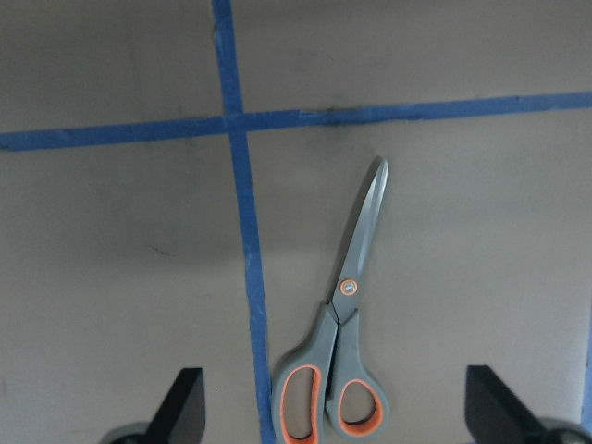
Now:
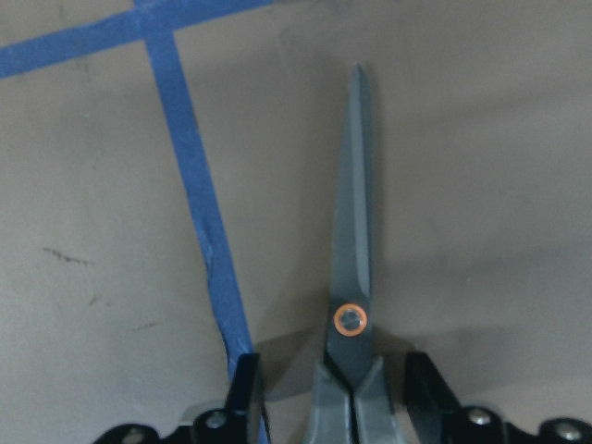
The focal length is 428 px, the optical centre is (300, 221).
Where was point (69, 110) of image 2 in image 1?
[176, 167]
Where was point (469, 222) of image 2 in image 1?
[390, 255]
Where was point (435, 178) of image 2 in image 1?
[376, 230]
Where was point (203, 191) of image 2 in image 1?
[250, 223]
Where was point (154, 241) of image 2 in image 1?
[217, 248]
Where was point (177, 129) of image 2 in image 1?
[240, 187]
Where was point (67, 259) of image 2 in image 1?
[162, 253]
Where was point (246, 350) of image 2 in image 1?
[261, 312]
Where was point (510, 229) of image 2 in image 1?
[409, 261]
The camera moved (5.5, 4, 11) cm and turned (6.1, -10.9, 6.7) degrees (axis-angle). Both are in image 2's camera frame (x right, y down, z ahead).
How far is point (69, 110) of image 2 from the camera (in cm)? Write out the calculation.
In image 1: (176, 167)
Lens distortion: small
With the camera's turn undone = (176, 167) rotated by (-6.1, 10.9, -6.7) degrees = (258, 224)
Parallax in x = 258 - 69 = 189 px
Pixels from centre = 258 - 300 = -42 px
Depth = (focal length * move right - pixels from centre * move ahead) / parallax = (428 * 5.5 - (-42) * 11) / 189 = (2354 - (-462)) / 189 = 2816 / 189 = 14.9 cm
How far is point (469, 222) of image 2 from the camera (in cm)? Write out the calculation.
In image 1: (390, 255)
Lens distortion: small
With the camera's turn undone = (390, 255) rotated by (-6.1, 10.9, -6.7) degrees = (488, 288)
Parallax in y = 288 - 222 = 66 px
Pixels from centre = 288 - 221 = 67 px
Depth = (focal length * move down - pixels from centre * move ahead) / parallax = (428 * 4 - 67 * 11) / 66 = (1712 - 737) / 66 = 975 / 66 = 14.8 cm
